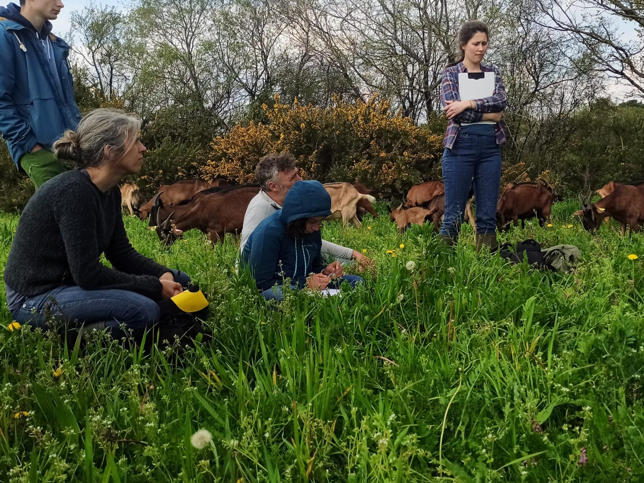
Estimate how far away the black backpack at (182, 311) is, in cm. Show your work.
Opposite edges: (191, 284), (191, 338)
Real size ≈ 28.6 cm
Apparent size = 338 − 284 = 54 px
Focal length ≈ 610 px
Distance from the camera = focal length × real size ÷ apparent size = 610 × 28.6 ÷ 54 = 323.1 cm
